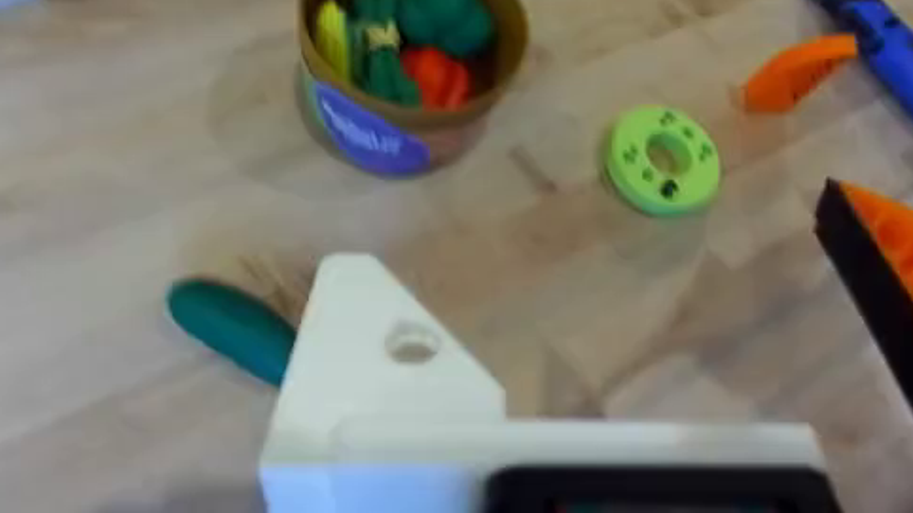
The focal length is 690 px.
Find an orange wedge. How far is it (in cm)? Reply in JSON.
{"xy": [798, 69], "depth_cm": 55.0}
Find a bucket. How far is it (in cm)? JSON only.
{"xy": [402, 50], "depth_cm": 45.1}
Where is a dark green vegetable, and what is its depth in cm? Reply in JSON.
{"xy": [232, 328], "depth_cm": 36.6}
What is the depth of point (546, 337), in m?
0.446
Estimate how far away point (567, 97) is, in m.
0.542
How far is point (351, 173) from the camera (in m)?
0.460
